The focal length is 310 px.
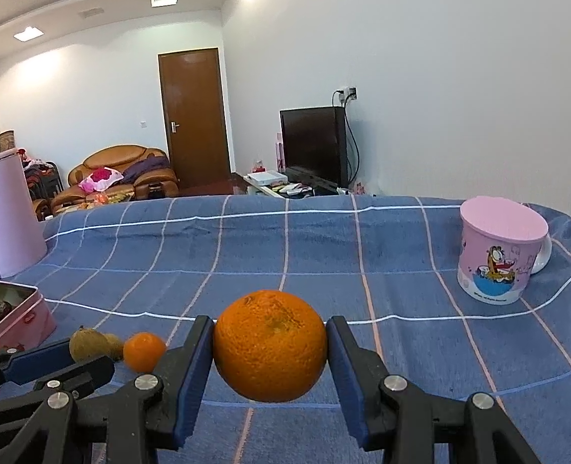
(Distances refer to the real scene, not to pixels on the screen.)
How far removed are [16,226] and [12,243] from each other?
0.104 feet

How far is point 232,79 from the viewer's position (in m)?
3.718

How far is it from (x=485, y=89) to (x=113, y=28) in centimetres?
452.0

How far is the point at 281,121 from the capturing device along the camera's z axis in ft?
6.886

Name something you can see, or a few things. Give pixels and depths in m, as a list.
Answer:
- brown door [195, 115]: 4.016 m
- dark TV [313, 145]: 1.783 m
- sofa [113, 157]: 3.367 m

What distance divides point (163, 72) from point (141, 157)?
1.317 meters

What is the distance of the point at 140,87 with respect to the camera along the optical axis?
11.652 feet

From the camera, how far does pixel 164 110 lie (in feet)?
12.467

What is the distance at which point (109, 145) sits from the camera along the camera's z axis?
11.774 feet

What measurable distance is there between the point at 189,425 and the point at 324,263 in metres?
0.297

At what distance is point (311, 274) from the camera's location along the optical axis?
0.340 m

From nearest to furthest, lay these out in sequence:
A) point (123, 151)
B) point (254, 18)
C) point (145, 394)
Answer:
point (145, 394) → point (254, 18) → point (123, 151)

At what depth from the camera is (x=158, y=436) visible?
57mm

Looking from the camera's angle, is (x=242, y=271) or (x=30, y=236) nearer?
(x=242, y=271)

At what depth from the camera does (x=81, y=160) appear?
3.457 m

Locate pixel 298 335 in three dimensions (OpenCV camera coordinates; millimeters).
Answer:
(5, 36, 103)

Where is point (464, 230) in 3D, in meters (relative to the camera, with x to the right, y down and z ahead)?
(0.181, -0.003, 0.272)

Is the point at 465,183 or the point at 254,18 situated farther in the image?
the point at 254,18
